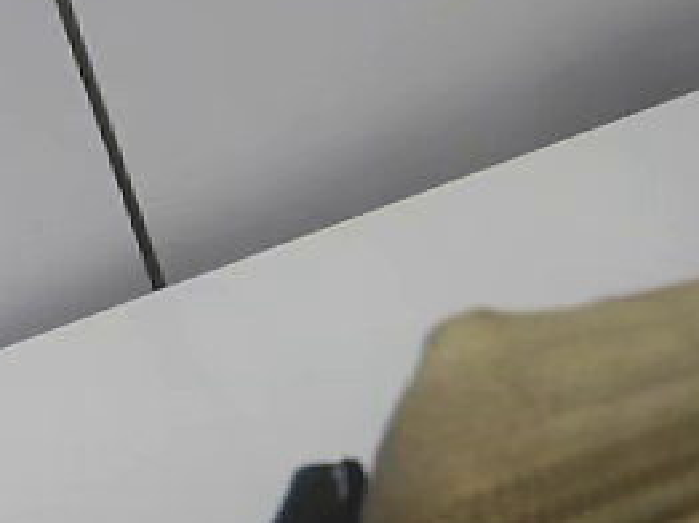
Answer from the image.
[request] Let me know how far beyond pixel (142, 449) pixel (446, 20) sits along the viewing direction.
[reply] 8.4 centimetres.
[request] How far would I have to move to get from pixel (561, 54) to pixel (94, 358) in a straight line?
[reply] 24.3 centimetres.
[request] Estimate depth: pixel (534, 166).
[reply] 53.9 centimetres.
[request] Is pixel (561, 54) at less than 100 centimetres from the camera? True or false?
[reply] True.
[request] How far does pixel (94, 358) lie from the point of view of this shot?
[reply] 49.4 centimetres.
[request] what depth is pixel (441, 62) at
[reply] 55.1 centimetres.
